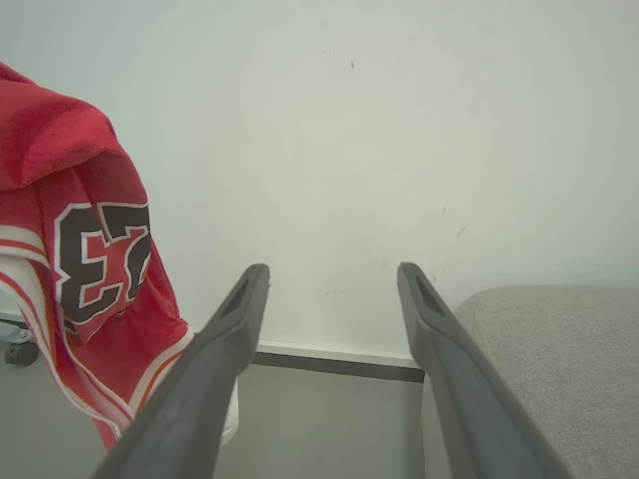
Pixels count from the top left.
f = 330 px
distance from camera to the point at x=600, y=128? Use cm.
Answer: around 41 centimetres
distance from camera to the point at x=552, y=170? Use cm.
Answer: around 44 centimetres
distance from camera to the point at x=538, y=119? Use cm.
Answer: around 42 centimetres
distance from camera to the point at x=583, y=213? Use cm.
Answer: around 45 centimetres
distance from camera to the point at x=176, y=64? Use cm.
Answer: around 51 centimetres
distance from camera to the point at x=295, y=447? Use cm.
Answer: around 54 centimetres
